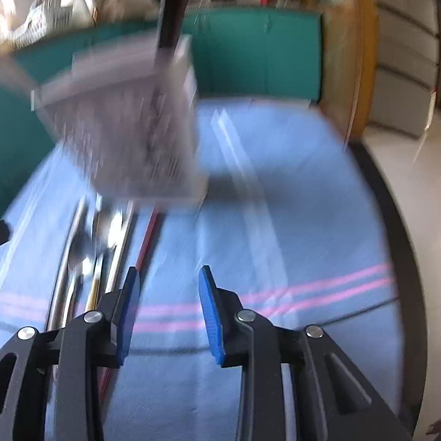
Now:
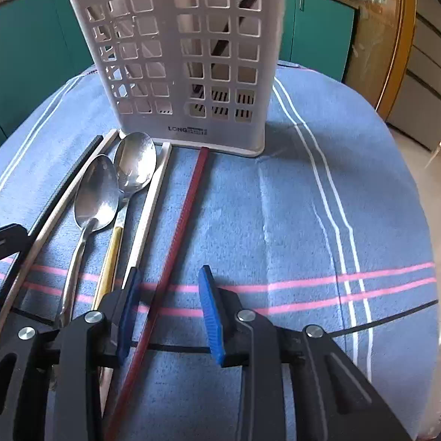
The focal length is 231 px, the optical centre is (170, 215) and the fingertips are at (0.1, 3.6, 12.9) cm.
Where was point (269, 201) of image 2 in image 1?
[205, 241]
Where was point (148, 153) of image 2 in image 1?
[116, 218]
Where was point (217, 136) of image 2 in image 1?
[165, 196]
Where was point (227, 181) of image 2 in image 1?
[173, 231]
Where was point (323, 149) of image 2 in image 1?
[263, 184]
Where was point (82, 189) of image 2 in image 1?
[71, 248]
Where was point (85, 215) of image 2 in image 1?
[75, 266]
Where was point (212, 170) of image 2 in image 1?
[162, 224]
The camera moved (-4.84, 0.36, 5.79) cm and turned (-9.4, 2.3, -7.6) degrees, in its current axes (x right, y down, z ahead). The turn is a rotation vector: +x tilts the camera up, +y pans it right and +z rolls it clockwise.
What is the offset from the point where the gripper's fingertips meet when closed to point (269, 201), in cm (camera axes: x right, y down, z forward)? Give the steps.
Same point in image 1: (205, 241)
Lens distortion: too large to triangulate
Depth by eye ≈ 15.6 cm
Right of the camera ≈ 7.1 cm
Down from the camera ≈ -1.0 cm
From the fingertips = (right, down, depth) - fingertips = (7.1, -1.0, 15.6) - (0.1, 3.6, 12.9) = (7.0, -4.6, 2.7) cm
If I closed now, would that point be between the fingertips? no
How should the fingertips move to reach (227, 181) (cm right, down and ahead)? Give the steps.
Same point in image 1: (173, 231)
Lens distortion: small
Without the rotation = (173, 231) rotated by (9.4, -2.3, 7.6) degrees = (164, 193)
Disparity in x = 164 - 227 = -63 px
Pixels from centre = 164 - 170 = -6 px
Depth = (focal length * move right - pixels from centre * move ahead) / disparity = (231 * (-4.84) - (-6) * 5.79) / (-63) = (-1118.04 - (-34.74)) / (-63) = -1083.3 / (-63) = 17.2 cm
Right of the camera = (x - centre x) * depth / focal length = (227 - 170) * 17.2 / 231 = 4.2 cm
Down from the camera = (y - centre y) * depth / focal length = (181 - 215) * 17.2 / 231 = -2.5 cm
From the fingertips = (right, down, depth) - fingertips = (4.2, -2.5, 17.2) - (0.1, 3.6, 12.9) = (4.1, -6.1, 4.3) cm
If I closed now, would that point be between the fingertips? no
